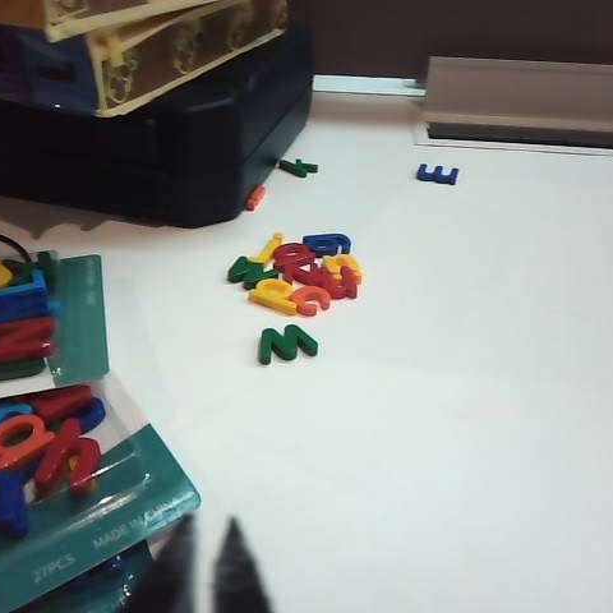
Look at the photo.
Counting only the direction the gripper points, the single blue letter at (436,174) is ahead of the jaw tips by 41.7 centimetres.
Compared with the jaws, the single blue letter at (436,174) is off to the right.
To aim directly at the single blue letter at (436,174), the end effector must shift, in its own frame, down.
